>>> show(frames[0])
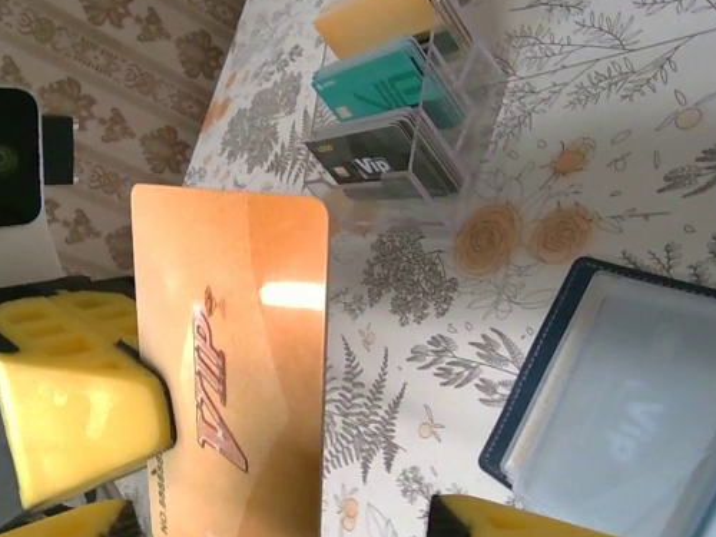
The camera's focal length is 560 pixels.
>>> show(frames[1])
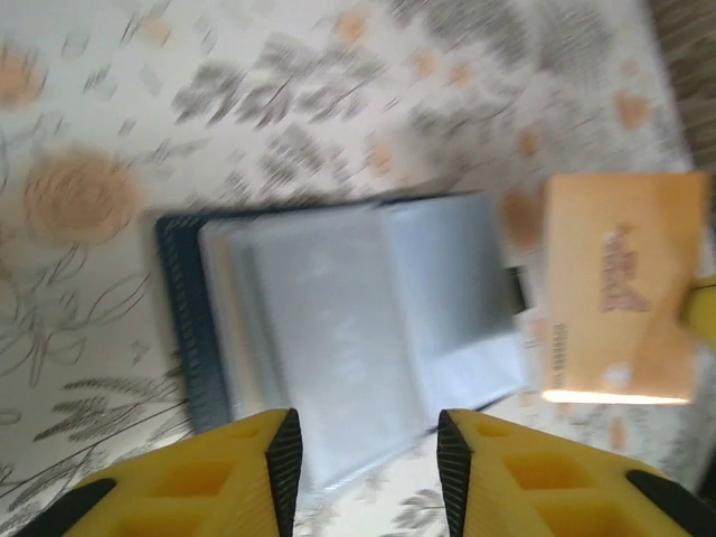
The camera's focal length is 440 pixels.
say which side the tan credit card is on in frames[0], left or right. Left.
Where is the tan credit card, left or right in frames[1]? Right.
